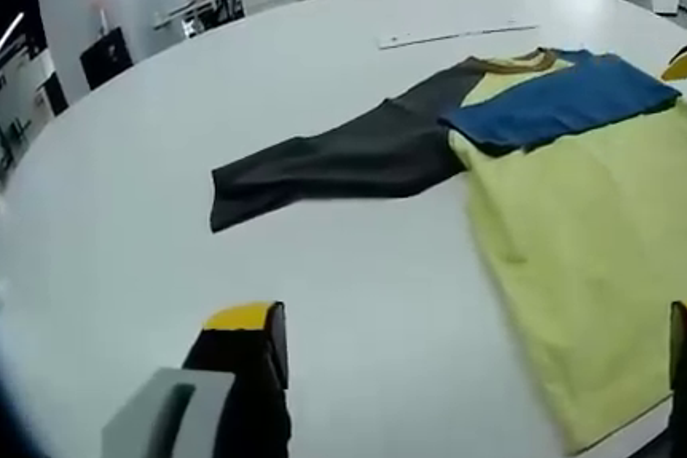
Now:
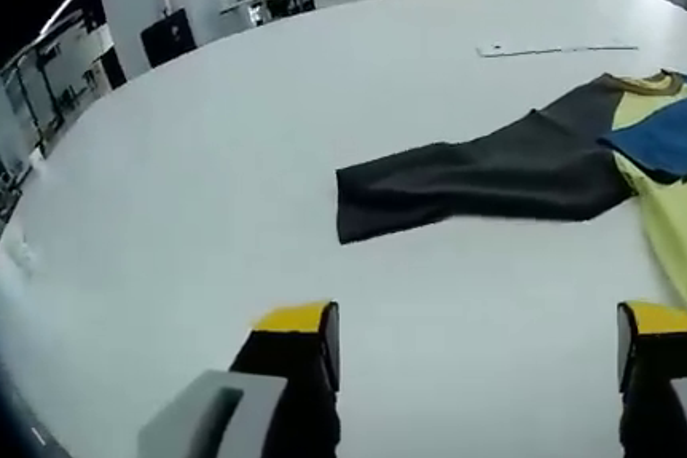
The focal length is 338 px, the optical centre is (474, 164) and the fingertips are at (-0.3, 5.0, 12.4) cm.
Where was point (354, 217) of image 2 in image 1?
[223, 209]
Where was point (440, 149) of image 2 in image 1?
[295, 142]
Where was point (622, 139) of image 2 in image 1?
[462, 117]
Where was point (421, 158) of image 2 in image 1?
[277, 153]
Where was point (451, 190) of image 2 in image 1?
[293, 178]
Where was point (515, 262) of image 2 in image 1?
[346, 235]
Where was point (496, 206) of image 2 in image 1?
[330, 189]
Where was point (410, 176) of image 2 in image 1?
[267, 169]
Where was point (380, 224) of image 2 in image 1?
[240, 213]
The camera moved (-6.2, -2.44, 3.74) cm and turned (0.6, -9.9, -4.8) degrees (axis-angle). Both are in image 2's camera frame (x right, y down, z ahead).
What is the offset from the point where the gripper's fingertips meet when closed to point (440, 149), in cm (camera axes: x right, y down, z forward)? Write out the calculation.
In image 1: (295, 142)
Lens distortion: too large to triangulate
Depth ≈ 30.9 cm
Right of the camera = (x - centre x) * depth / focal length = (440 - 474) * 30.9 / 338 = -3.1 cm
Down from the camera = (y - centre y) * depth / focal length = (149 - 164) * 30.9 / 338 = -1.4 cm
Offset = (right, down, depth) - fingertips = (-3.1, -1.4, 30.9) - (-0.3, 5.0, 12.4) = (-2.8, -6.4, 18.5) cm
If I closed now, would that point be between the fingertips? no
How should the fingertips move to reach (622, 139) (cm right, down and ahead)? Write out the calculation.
In image 1: (462, 117)
Lens distortion: too large to triangulate
Depth ≈ 30.7 cm
Right of the camera ≈ 14.5 cm
Down from the camera ≈ -2.4 cm
Offset = (right, down, depth) - fingertips = (14.5, -2.4, 30.7) - (-0.3, 5.0, 12.4) = (14.8, -7.4, 18.3) cm
If I closed now, would that point be between the fingertips? no
